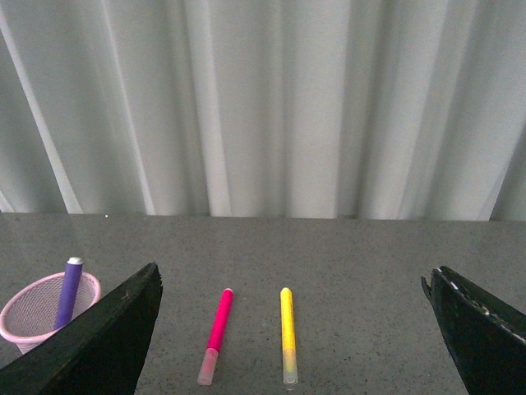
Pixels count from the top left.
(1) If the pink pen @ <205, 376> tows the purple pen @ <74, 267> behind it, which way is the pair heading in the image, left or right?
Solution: Right.
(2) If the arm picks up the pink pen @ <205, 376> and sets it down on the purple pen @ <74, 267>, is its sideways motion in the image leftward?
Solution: Yes.
